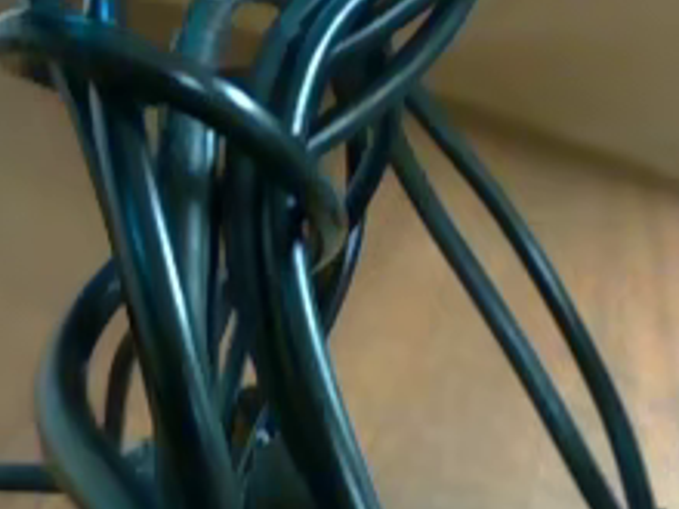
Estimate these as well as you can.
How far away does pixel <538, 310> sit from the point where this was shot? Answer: Roughly 0.644 meters.
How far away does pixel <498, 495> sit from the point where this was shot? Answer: Roughly 0.473 meters.
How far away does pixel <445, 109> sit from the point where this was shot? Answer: Roughly 0.951 meters.
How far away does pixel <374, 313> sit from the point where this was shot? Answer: Roughly 0.583 meters.
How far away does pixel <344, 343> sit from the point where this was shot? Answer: Roughly 0.543 meters.
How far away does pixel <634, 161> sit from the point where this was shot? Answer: Roughly 0.972 meters.
